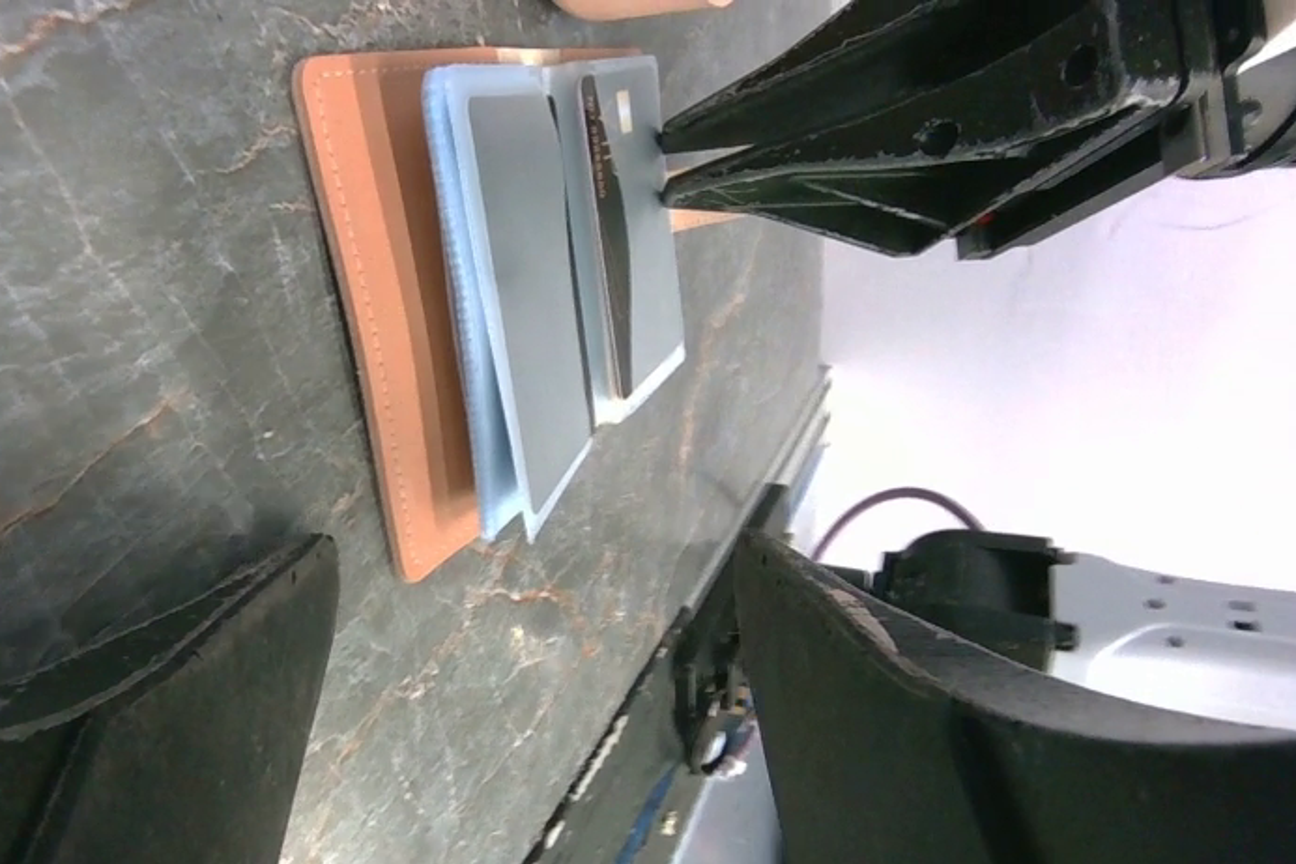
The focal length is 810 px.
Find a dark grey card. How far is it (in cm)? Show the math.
Pixel: (511, 129)
Edge pixels: (509, 95), (555, 493)
Size in pixels = √((555 - 509)² + (493 - 95)²) = 401 px
Real size ≈ 8.6 cm
Distance from the camera = focal length · real size / size in pixels = 810 · 8.6 / 401 = 17.4 cm
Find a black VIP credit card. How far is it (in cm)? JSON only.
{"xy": [610, 223], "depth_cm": 21.4}
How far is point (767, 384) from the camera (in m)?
0.48
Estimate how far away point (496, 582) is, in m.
0.21
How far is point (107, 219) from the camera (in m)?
0.11
